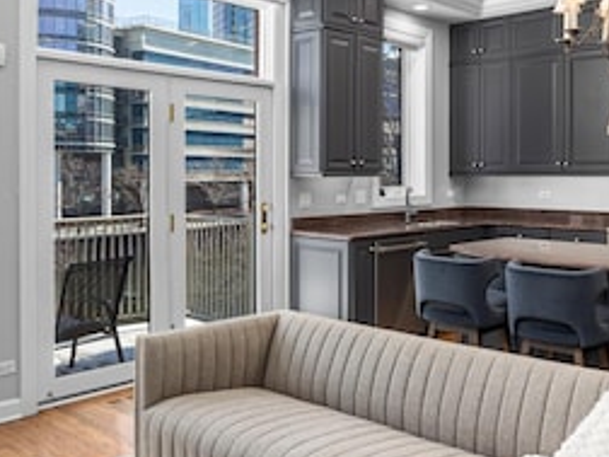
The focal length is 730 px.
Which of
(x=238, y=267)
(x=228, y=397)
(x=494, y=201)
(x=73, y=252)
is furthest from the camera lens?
(x=494, y=201)

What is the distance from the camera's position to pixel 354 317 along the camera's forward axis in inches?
200

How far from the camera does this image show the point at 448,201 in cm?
691

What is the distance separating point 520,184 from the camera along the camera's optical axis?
6.62m

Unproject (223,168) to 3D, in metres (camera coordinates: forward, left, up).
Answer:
(4.99, 0.52, 0.41)

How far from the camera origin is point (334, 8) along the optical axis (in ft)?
16.7

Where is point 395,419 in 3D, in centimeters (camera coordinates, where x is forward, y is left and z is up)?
(267, -34, -69)

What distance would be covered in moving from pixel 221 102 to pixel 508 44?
9.32ft

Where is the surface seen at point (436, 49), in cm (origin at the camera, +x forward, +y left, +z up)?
(665, -125, 167)

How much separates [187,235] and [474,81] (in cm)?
324

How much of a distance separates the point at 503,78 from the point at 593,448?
488cm

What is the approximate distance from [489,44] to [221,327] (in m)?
4.38

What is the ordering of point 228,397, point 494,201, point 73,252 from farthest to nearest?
1. point 494,201
2. point 73,252
3. point 228,397

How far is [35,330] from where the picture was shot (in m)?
4.10

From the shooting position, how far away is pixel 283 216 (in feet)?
17.4

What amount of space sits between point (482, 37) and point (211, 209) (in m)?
3.15

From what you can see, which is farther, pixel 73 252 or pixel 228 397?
pixel 73 252

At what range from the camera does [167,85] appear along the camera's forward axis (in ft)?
15.1

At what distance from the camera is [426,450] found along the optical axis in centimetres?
232

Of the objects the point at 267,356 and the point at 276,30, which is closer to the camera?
the point at 267,356

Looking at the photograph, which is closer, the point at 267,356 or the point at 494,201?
the point at 267,356

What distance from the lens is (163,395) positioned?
9.87 feet

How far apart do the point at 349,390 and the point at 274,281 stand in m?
2.50
